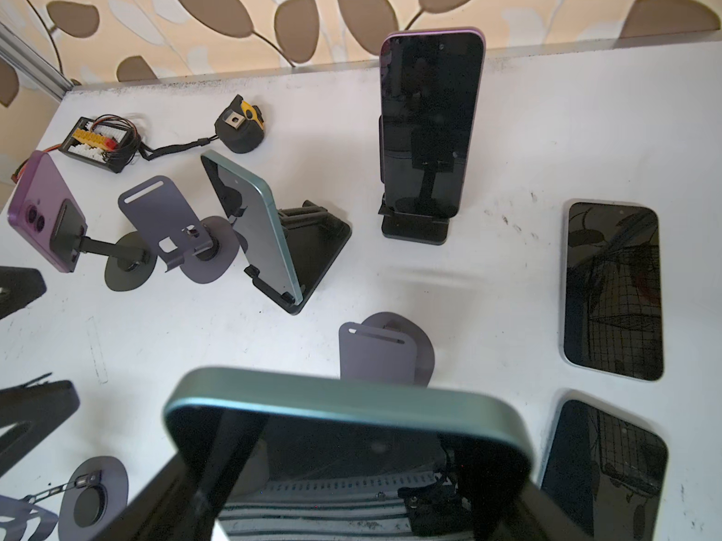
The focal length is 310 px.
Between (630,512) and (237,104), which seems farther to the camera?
(237,104)

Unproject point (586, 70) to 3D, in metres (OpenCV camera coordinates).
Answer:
(0.261, -0.219, 0.369)

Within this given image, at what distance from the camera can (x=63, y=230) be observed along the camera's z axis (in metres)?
0.315

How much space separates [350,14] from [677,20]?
0.382 metres

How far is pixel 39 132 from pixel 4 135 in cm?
5.6

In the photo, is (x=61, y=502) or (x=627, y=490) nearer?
(x=627, y=490)

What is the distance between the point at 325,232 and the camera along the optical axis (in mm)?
358

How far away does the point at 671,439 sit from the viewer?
255mm

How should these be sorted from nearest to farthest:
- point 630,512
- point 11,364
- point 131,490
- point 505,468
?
point 505,468
point 630,512
point 131,490
point 11,364

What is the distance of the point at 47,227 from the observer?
11.32 inches

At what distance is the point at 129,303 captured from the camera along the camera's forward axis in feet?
1.268

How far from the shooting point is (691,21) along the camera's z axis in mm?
366

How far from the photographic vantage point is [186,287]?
378mm

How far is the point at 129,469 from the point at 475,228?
43.8 cm

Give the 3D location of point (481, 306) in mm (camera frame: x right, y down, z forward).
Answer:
(116, 32, 309)

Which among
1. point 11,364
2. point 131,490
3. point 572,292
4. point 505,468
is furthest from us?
point 11,364

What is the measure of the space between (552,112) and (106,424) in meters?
0.605

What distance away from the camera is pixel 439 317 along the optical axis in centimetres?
31.4

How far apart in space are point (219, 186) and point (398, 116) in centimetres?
15.1

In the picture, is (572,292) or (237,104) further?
(237,104)

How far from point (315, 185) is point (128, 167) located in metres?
0.323

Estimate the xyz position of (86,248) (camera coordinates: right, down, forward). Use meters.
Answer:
(-0.334, -0.025, 0.357)

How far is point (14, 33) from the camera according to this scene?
1.653 ft
